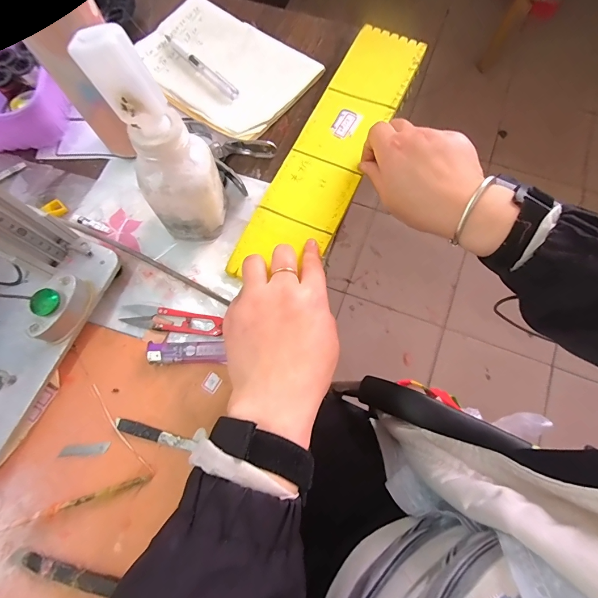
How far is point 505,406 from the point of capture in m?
0.93

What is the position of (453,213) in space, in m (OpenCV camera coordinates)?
(0.126, -0.070, 0.280)

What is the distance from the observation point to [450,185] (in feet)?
0.91

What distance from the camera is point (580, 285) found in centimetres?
24.6

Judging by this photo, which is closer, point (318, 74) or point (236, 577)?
point (236, 577)

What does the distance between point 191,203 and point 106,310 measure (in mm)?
137

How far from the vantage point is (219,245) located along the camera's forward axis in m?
0.35

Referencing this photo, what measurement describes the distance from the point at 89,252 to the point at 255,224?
15.8 cm

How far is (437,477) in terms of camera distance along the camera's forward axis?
279 mm

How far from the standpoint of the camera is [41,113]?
353 millimetres

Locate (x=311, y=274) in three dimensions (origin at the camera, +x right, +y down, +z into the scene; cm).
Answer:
(1.0, -2.0, 28.2)

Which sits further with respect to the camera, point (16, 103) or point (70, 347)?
point (16, 103)

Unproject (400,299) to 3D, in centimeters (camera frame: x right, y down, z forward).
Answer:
(30.1, 0.3, 102.1)

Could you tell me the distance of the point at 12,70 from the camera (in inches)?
15.23

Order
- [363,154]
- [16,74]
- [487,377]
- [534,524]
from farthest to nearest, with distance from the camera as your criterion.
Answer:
[487,377] > [16,74] > [363,154] > [534,524]

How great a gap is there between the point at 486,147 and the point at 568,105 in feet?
1.10

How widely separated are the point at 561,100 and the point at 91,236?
5.136 ft

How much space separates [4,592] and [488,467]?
395 mm

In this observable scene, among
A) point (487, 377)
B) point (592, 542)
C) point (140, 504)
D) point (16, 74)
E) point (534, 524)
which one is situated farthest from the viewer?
point (487, 377)

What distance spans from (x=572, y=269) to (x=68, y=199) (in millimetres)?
470

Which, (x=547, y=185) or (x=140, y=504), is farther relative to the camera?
(x=547, y=185)

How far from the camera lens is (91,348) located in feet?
1.05

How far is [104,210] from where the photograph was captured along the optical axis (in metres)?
0.36
